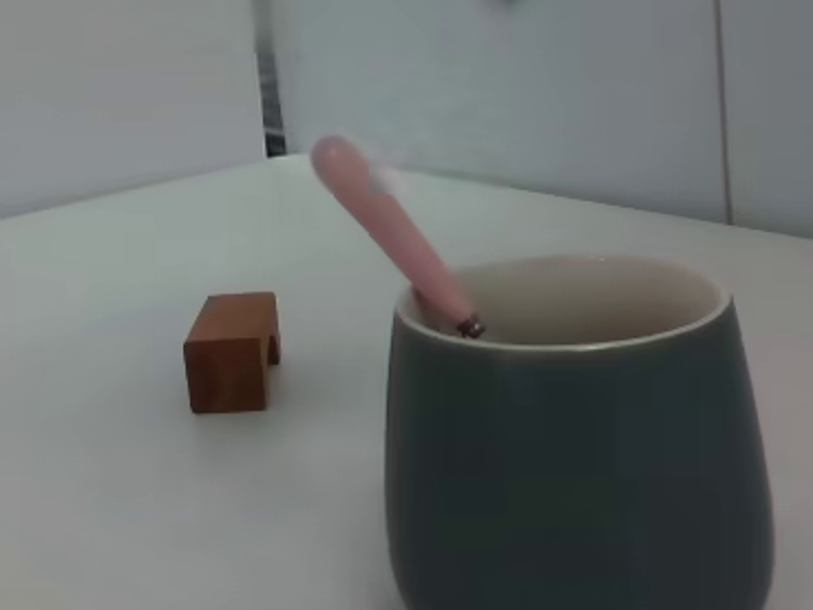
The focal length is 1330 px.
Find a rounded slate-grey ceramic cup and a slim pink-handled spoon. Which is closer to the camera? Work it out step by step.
Rounded slate-grey ceramic cup: at (577, 480), depth ~ 29.4 cm
Slim pink-handled spoon: at (389, 228), depth ~ 34.6 cm
Compare the depths: 29.4 < 34.6
Closer to the camera: rounded slate-grey ceramic cup
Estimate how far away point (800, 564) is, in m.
0.368
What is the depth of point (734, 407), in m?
0.303
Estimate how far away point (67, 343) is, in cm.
63.2
